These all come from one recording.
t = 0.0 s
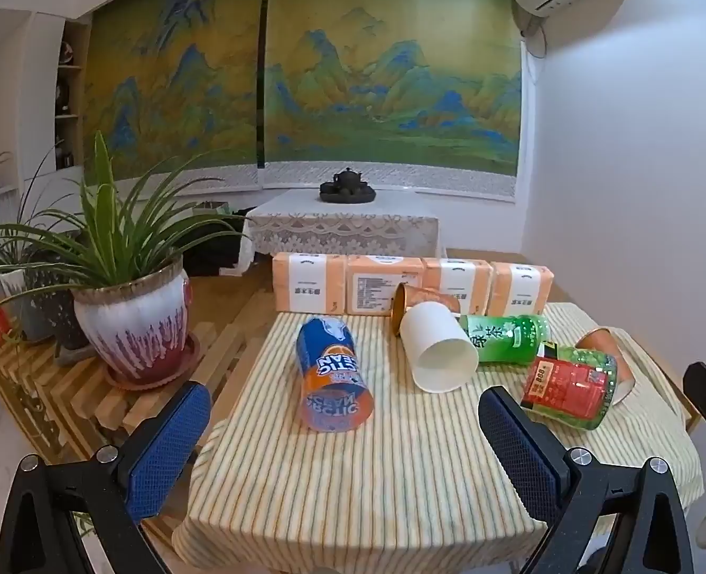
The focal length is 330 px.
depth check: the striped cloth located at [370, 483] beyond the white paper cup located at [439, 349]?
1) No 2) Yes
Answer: 1)
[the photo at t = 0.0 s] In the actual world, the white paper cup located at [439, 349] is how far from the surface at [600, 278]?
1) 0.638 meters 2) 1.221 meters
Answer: 2)
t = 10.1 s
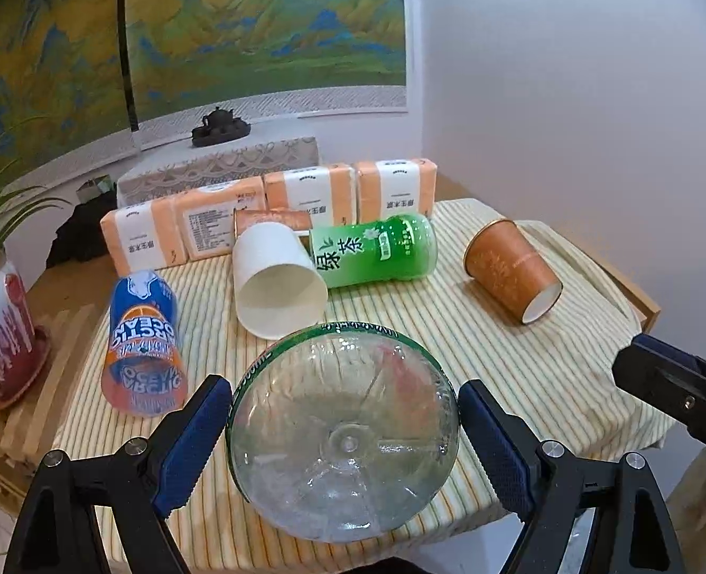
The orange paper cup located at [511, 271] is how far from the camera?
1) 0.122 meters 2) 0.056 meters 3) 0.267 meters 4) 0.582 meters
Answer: 3)
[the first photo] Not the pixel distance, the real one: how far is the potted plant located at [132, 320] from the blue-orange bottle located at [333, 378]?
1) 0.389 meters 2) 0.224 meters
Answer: 2)
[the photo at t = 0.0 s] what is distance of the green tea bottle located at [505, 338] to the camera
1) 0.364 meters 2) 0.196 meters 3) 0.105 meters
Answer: 1)
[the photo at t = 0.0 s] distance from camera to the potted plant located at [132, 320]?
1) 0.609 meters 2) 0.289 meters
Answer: 2)
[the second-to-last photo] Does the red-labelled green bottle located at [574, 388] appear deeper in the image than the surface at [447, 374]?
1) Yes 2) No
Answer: 2)
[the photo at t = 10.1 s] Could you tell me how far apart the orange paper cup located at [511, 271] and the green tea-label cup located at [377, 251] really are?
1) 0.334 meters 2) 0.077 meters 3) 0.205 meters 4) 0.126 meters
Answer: 4)
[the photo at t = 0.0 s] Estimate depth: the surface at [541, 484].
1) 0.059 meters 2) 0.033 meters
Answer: 1)
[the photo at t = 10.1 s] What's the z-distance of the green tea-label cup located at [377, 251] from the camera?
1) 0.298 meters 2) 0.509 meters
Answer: 1)
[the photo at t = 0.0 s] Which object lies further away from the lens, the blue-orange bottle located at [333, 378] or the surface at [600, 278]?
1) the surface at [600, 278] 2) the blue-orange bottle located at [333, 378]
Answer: 1)
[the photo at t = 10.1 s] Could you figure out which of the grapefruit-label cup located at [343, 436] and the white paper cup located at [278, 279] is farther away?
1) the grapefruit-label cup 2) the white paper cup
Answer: 2)
